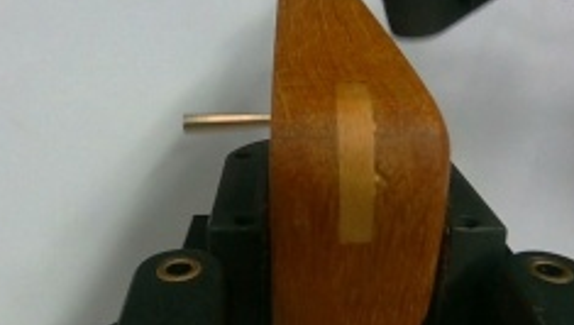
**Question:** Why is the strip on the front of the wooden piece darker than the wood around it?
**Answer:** The strip is actually lighter than the wood around it, not darker.

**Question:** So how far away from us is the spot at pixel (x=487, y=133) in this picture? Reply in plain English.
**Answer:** That's 0.306 m.

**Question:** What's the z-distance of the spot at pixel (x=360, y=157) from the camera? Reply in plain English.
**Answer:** The spot at pixel (x=360, y=157) sits about 0.067 m away.

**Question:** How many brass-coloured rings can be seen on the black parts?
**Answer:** There are two brass-coloured rings, one on each side.

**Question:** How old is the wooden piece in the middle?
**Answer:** I can't tell how old the wooden piece is from this photo.

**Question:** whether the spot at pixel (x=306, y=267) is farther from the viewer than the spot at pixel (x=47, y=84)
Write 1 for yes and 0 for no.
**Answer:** 0

